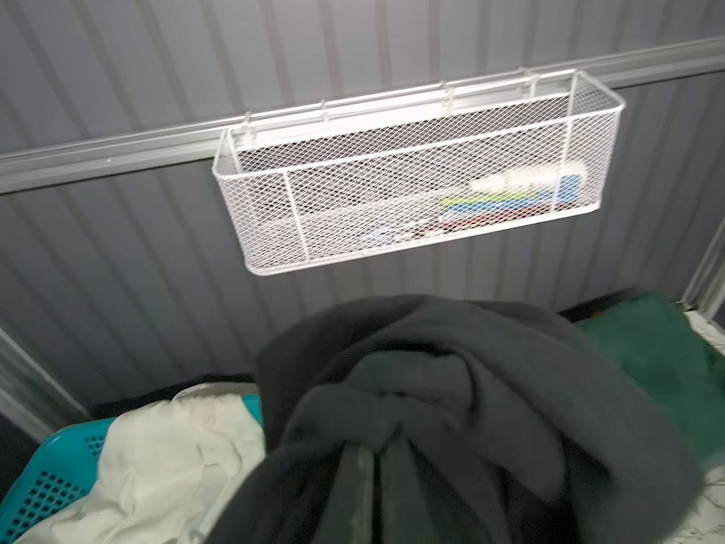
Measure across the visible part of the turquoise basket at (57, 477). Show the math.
Physical span ≈ 8.5 cm
Opposite edges: (25, 467), (73, 500)
Span in the image = √((73 − 25)² + (500 − 467)²) = 58 px
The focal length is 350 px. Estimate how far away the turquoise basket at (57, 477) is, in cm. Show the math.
Distance from the camera = focal length × physical span ÷ span in the image = 350 × 8.5 ÷ 58 = 51.3 cm
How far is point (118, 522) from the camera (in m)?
0.497
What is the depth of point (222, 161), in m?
0.339
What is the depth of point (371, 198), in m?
0.354
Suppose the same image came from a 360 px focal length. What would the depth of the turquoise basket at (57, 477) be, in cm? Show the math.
Distance from the camera = focal length × physical span ÷ span in the image = 360 × 8.5 ÷ 58 = 52.8 cm
